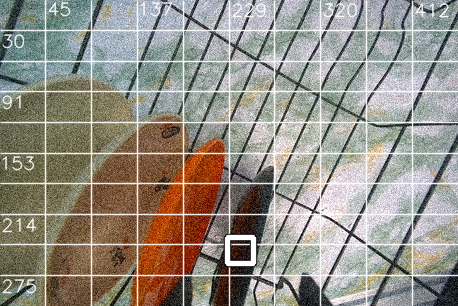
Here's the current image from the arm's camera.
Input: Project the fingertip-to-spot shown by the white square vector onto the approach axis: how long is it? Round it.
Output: 0.02 metres
